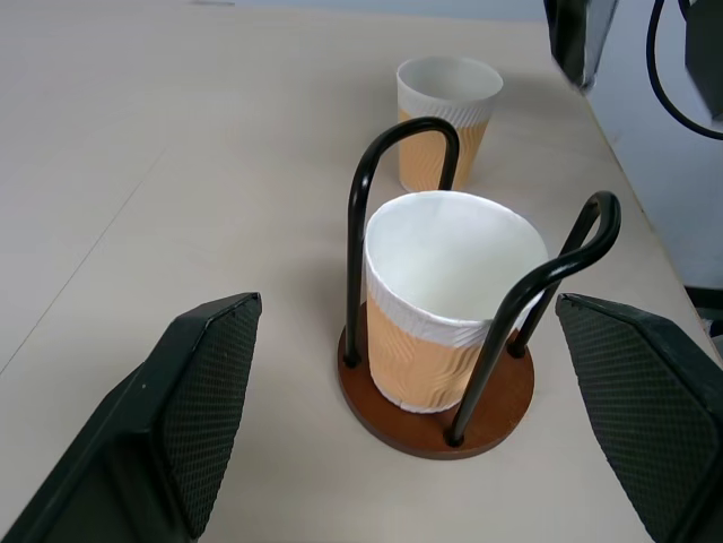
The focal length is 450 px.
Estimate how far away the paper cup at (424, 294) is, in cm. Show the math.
Real size ≈ 9.9 cm
Endpoints: (373, 377), (483, 199)
Size in pixels = √((483 − 373)² + (377 − 199)²) = 209 px
Distance from the camera = focal length × real size ÷ size in pixels = 450 × 9.9 ÷ 209 = 21.3 cm
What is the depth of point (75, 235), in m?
0.301
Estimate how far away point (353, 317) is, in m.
0.206
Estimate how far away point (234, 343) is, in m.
0.086
